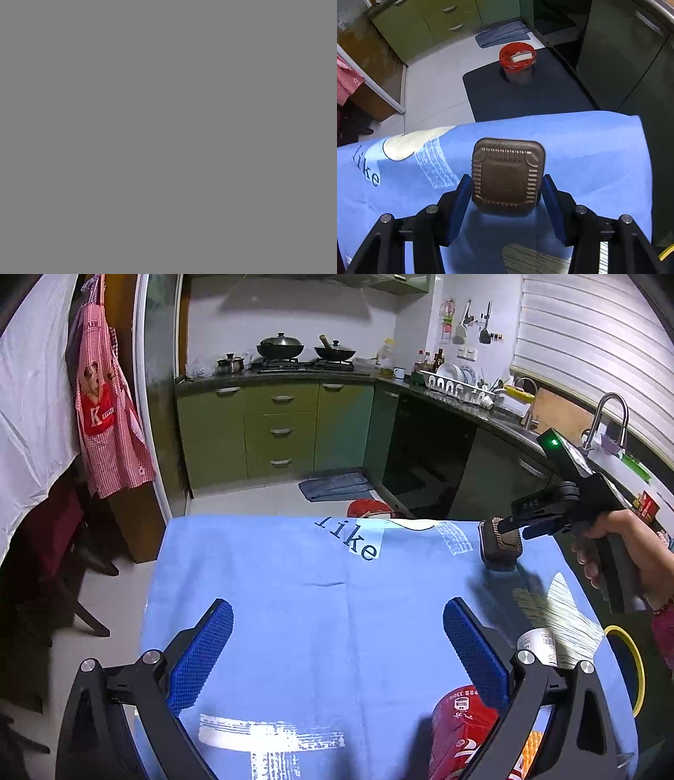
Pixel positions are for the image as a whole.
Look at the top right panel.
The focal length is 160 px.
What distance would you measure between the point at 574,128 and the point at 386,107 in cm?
145.6

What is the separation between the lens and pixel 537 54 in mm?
1196

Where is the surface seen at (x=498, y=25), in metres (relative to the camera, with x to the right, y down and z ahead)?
(-0.068, -1.141, 1.383)

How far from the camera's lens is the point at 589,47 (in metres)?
0.706

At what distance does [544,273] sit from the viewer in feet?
0.413

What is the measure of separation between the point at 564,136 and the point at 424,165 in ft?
0.537

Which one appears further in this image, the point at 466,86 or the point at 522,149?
the point at 466,86

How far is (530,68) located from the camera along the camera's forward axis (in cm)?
99.3

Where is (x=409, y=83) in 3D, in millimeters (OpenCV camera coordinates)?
(-928, -519, 1314)

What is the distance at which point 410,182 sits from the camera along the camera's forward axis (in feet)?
0.580

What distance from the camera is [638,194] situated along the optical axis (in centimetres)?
13.4

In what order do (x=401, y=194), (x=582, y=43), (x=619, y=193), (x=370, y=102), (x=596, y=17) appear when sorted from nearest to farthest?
(x=619, y=193), (x=401, y=194), (x=596, y=17), (x=582, y=43), (x=370, y=102)

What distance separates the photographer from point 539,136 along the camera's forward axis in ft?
0.538

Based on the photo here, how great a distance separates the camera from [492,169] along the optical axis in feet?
0.368

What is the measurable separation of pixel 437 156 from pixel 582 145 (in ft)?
0.530

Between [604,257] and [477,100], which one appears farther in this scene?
[477,100]

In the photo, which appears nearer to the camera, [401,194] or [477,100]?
[401,194]

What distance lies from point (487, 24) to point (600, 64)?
1.193m

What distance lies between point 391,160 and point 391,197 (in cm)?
5.3

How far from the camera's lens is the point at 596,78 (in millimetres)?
788

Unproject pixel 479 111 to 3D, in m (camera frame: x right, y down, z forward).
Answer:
(-0.169, -0.171, 1.066)

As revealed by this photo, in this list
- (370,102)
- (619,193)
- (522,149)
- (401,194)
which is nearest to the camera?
(522,149)

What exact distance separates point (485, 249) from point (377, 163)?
198 mm
